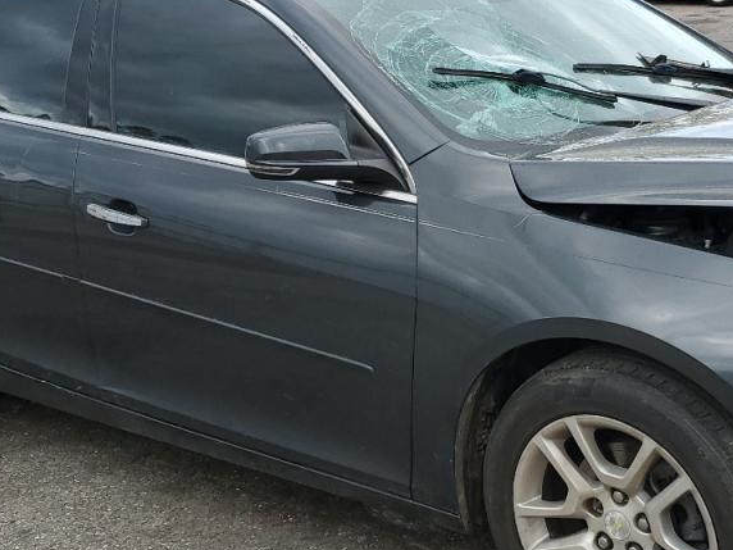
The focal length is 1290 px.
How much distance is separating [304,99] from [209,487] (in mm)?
1360

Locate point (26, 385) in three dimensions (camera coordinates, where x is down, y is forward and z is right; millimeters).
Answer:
(344, 4140, -1051)

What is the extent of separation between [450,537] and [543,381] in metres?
0.97

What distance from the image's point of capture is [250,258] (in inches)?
132

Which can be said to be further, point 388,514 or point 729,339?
point 388,514

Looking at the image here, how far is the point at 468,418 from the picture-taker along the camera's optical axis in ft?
9.90

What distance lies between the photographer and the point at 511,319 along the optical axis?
112 inches

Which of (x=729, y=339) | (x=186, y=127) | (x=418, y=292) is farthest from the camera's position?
(x=186, y=127)

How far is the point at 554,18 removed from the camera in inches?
151

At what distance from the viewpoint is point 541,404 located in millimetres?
2826

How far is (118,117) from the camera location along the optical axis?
3.75 m

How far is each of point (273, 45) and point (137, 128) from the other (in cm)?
51

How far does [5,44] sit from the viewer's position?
4.15m

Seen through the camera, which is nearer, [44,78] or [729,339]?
[729,339]

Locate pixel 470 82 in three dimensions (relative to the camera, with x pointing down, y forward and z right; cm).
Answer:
(-51, 338, 28)

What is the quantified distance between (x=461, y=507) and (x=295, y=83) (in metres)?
1.16

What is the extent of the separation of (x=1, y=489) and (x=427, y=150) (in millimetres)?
1919

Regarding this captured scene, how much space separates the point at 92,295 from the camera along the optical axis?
3.78 meters

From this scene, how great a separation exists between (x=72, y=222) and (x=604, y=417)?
1.76 meters

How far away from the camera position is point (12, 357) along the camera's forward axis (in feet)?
13.5

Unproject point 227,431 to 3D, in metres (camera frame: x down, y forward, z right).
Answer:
(0.42, 3.53, -0.37)

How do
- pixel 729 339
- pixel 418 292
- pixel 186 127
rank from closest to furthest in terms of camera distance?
pixel 729 339
pixel 418 292
pixel 186 127
